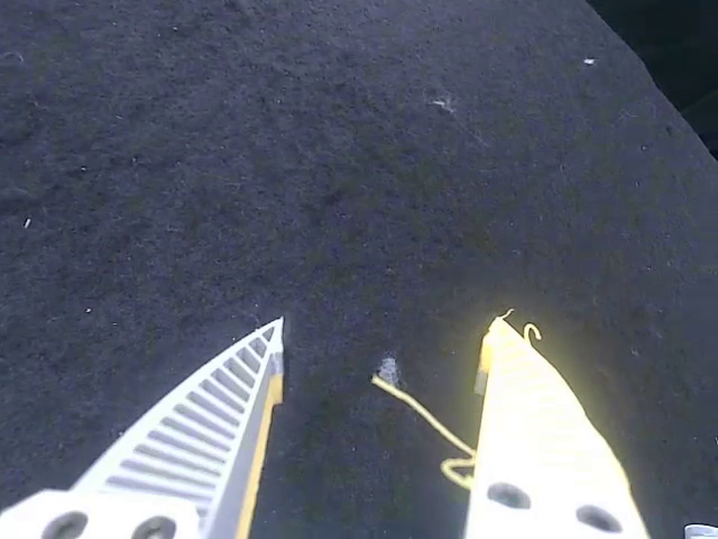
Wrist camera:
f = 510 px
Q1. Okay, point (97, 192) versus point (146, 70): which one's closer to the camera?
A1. Point (97, 192).

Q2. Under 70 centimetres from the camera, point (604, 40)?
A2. Yep.

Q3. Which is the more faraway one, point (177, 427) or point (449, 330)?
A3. Point (449, 330).

